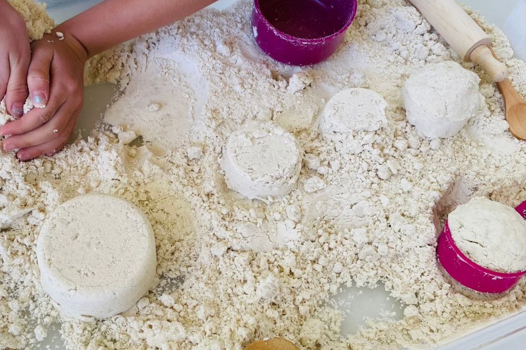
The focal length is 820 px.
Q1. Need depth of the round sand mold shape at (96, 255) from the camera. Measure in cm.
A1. 67.7 centimetres.

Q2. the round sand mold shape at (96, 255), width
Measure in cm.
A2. 9.9 centimetres.

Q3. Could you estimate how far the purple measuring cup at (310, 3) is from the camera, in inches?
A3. 33.8 inches.

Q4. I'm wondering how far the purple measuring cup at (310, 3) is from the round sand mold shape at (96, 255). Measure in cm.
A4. 36.5 centimetres.

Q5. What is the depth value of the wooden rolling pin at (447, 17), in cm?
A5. 83.2 centimetres.

